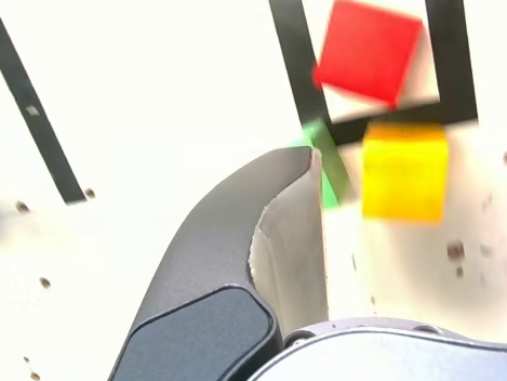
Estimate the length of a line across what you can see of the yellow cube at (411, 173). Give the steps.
True size ≈ 4.1 cm
Opposite edges: (360, 170), (447, 176)
Size in the image = √((447 − 360)² + (176 − 170)²) = 87 px
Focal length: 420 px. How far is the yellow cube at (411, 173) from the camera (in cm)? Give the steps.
Depth = focal length × true size / size in the image = 420 × 4.1 / 87 = 19.8 cm
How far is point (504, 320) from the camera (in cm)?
27.0
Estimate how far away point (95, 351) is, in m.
0.362
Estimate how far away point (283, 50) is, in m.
0.234
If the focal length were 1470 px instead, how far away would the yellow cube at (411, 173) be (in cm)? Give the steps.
Depth = focal length × true size / size in the image = 1470 × 4.1 / 87 = 69.3 cm
